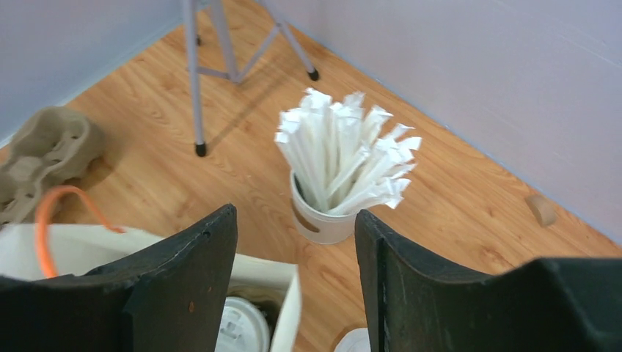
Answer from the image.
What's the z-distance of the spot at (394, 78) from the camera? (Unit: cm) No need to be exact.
About 59 cm
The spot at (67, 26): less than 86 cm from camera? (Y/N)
Y
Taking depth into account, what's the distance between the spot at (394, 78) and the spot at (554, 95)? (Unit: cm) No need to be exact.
About 25 cm
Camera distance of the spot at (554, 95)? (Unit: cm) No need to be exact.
About 41 cm
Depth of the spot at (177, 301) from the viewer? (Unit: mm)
About 82 mm
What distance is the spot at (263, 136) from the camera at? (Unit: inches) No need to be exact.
About 22 in
